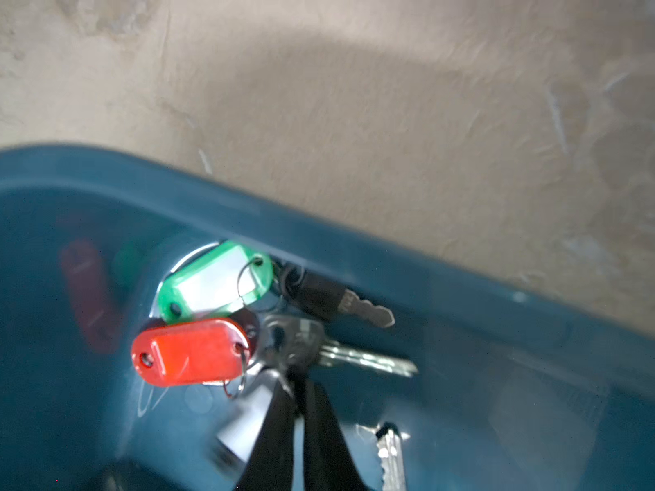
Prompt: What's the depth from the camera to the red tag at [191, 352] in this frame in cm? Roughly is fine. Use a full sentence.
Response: Seen from the camera, the red tag at [191, 352] lies at a depth of 10 cm.

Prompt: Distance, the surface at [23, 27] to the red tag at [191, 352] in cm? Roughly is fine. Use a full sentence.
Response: The red tag at [191, 352] lies at a distance from the surface at [23, 27] of about 14 cm.

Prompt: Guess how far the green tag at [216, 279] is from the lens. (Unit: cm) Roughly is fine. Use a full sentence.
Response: In this image, the depth of the green tag at [216, 279] is roughly 10 cm.

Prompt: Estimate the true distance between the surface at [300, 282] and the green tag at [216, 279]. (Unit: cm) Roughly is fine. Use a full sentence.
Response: The segment joining the surface at [300, 282] and the green tag at [216, 279] has a length of 3 cm.

